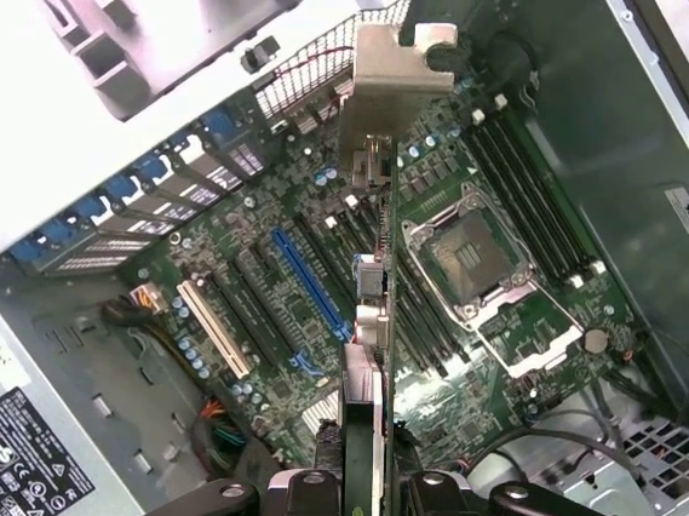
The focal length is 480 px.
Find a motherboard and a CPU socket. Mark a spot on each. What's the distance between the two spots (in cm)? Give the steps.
Motherboard: at (505, 284), depth ~ 37.6 cm
CPU socket: at (468, 252), depth ~ 37.6 cm
Offset across the image ~ 3.9 cm
Depth offset = 37.6 - 37.6 = 0.0 cm
Straight-line distance = sqrt(offset across the image**2 + depth offset**2) = sqrt(3.9**2 + 0.0**2) = 3.9 cm
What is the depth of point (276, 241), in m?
0.364
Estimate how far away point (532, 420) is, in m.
0.374
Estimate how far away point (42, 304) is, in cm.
26.4
